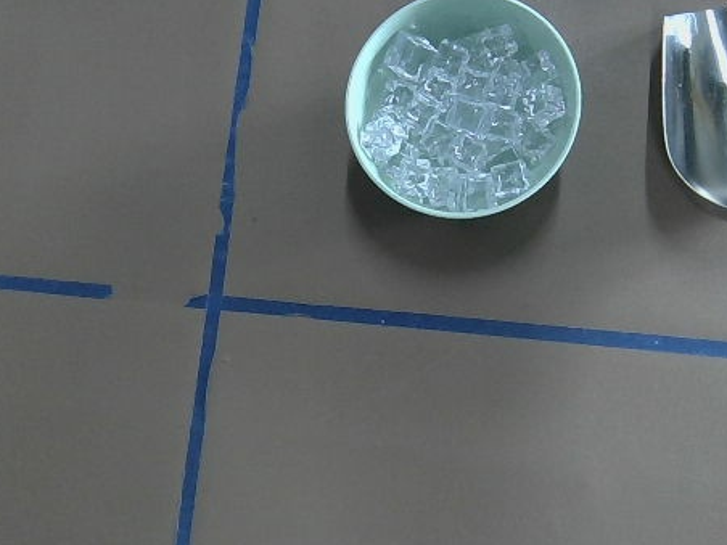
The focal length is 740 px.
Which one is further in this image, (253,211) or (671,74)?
(253,211)

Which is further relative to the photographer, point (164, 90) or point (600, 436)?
point (164, 90)

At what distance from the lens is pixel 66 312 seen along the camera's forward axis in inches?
20.24

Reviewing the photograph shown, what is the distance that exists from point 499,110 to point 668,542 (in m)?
0.277

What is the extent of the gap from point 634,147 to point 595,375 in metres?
0.146

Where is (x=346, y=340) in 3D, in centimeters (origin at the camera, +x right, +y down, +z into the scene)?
(-1.1, 4.4, 48.0)

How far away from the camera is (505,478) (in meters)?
0.453

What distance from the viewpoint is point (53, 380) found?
0.510 m

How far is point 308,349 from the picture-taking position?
1.586 ft

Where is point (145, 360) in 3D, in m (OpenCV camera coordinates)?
(-0.144, 0.059, 0.501)

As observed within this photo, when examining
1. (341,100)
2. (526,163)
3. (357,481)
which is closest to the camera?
(526,163)

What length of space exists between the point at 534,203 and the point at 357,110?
0.415 ft

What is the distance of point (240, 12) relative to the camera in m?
0.518

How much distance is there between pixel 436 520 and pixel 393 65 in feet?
0.920

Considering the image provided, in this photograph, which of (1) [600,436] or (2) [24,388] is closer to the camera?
(1) [600,436]

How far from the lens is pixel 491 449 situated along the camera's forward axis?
0.456m

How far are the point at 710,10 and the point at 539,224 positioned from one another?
16.9 centimetres

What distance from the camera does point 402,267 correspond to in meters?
0.479

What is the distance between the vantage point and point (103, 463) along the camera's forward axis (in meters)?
0.498

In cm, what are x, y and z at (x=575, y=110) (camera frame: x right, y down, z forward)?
(11.9, -9.1, 41.3)

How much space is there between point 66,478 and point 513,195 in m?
0.344

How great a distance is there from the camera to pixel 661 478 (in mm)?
437

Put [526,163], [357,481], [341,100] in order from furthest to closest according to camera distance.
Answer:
[341,100] > [357,481] > [526,163]
